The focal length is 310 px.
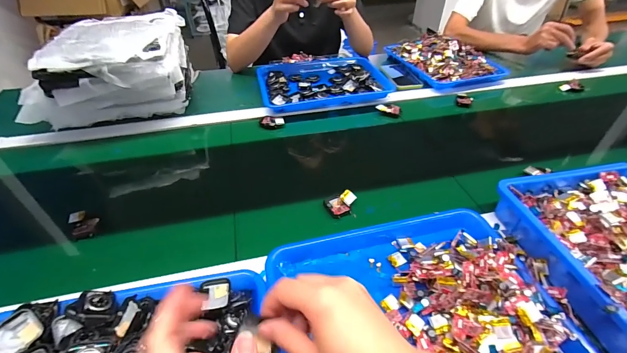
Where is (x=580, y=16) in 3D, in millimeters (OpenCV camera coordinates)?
(921, -550, 1055)

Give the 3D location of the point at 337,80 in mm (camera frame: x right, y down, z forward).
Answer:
(63, -257, 816)

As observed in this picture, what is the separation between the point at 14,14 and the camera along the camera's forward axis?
1.44 m

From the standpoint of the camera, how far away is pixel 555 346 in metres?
0.34

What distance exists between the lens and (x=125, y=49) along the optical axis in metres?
0.61

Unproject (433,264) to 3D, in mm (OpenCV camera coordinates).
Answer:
(157, 115, 400)

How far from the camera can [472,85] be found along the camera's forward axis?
2.715ft

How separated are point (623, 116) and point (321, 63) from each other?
1.06 metres

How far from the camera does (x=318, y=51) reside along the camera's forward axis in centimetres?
104.5

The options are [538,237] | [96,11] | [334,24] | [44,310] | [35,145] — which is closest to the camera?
[44,310]

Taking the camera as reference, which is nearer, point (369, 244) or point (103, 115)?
point (369, 244)

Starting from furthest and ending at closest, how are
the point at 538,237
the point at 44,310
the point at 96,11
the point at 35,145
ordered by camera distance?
1. the point at 96,11
2. the point at 35,145
3. the point at 538,237
4. the point at 44,310

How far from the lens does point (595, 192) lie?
0.45 metres

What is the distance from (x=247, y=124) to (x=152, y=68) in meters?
0.22

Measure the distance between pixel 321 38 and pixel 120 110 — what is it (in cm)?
65.5

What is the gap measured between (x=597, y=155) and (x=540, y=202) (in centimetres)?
101.4

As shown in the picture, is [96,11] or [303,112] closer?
[303,112]

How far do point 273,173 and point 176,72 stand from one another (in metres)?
0.51

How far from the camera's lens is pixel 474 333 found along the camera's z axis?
335 mm

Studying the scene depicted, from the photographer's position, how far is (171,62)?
0.65m

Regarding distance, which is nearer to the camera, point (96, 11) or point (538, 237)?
point (538, 237)

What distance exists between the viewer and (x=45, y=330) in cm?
32.6

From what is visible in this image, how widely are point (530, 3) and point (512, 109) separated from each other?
0.36m
